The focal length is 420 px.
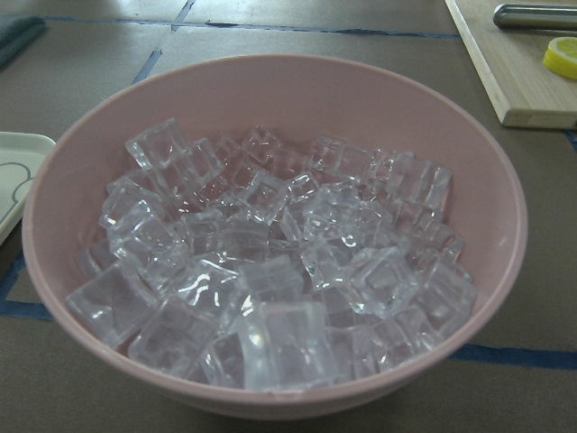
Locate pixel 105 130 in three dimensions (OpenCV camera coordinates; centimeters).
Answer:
(-9.3, -4.5, 21.2)

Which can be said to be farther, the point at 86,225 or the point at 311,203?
the point at 311,203

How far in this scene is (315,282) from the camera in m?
0.182

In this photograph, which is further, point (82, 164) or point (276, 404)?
point (82, 164)

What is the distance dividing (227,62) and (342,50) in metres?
0.260

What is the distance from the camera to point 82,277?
17.5 centimetres

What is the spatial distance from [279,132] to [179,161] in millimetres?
66

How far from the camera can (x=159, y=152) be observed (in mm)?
221

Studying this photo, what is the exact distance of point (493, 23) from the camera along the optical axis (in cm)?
47.5

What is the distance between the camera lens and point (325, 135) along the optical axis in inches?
10.16

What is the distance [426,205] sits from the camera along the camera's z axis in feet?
0.708

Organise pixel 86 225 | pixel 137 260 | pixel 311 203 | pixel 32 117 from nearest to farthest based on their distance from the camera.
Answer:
pixel 137 260, pixel 86 225, pixel 311 203, pixel 32 117

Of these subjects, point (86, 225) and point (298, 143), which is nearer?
point (86, 225)

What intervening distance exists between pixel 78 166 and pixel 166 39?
336 mm

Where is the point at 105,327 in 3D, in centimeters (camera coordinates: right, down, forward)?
(-6.3, 3.7, 14.3)

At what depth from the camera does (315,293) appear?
6.83 inches

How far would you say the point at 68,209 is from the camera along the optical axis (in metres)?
0.187

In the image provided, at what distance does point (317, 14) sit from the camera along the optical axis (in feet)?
1.732

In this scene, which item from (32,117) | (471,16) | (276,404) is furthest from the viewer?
(471,16)

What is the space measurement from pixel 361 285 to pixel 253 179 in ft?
0.335

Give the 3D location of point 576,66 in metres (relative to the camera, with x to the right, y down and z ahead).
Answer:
(0.263, -0.140, 0.381)

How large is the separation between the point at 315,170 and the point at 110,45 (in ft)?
1.131

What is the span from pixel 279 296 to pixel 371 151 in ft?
0.383
